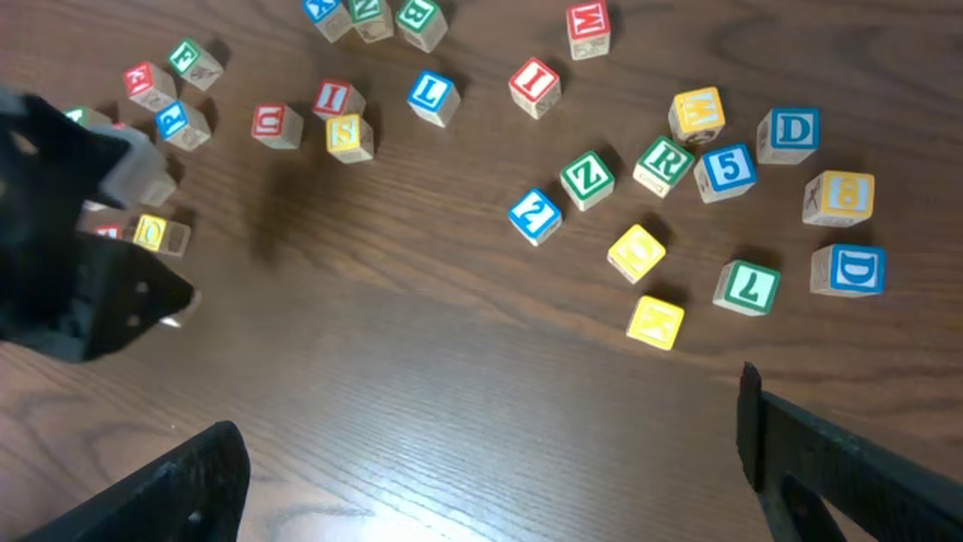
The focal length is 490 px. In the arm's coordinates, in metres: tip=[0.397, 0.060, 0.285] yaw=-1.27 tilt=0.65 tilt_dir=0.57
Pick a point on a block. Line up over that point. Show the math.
Block: pixel (837, 202)
Spot straight below the gripper: (552, 385)
Gap right in the picture ≈ 0.194 m
Gap up in the picture ≈ 0.124 m
Picture right, in the arm's axes = (cos(yaw), sin(yaw)) = (cos(-1.27), sin(-1.27)) = (0.296, -0.955)
Picture up, in the arm's axes = (-sin(yaw), cos(yaw)) = (0.955, 0.296)
Move = gap right × picture right + gap up × picture up = 0.194 × (0.296, -0.955) + 0.124 × (0.955, 0.296) = (0.176, -0.149) m
Target = tip + move = (0.397, 0.060) + (0.176, -0.149) = (0.573, -0.089) m
Length of the move = √(0.176² + (-0.149)²) = 0.231 m
Already lined up (within 0.02 m)? 0.231 ≥ 0.02, so no
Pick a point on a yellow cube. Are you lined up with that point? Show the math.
Yellow cube: pixel (656, 318)
Spot straight below the gripper: (552, 385)
Gap right in the picture ≈ 0.075 m
Gap up in the picture ≈ 0.048 m
Picture right, in the arm's axes = (cos(yaw), sin(yaw)) = (cos(-1.27), sin(-1.27)) = (0.296, -0.955)
Picture up, in the arm's axes = (-sin(yaw), cos(yaw)) = (0.955, 0.296)
Move = gap right × picture right + gap up × picture up = 0.075 × (0.296, -0.955) + 0.048 × (0.955, 0.296) = (0.068, -0.057) m
Target = tip + move = (0.397, 0.060) + (0.068, -0.057) = (0.465, 0.003) m
Length of the move = √(0.068² + (-0.057)²) = 0.089 m
Lined up (within 0.02 m)? 0.089 ≥ 0.02, so no
